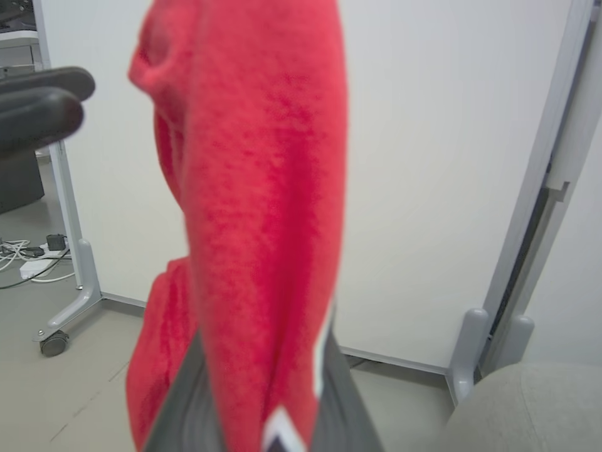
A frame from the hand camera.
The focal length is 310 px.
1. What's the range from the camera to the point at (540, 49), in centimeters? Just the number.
46.7
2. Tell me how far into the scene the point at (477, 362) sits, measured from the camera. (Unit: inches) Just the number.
26.8
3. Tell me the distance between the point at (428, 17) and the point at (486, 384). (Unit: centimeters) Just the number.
51.9
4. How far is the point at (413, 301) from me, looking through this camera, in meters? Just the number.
0.656
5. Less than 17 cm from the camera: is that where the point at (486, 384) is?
No
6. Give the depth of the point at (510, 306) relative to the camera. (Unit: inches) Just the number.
24.7
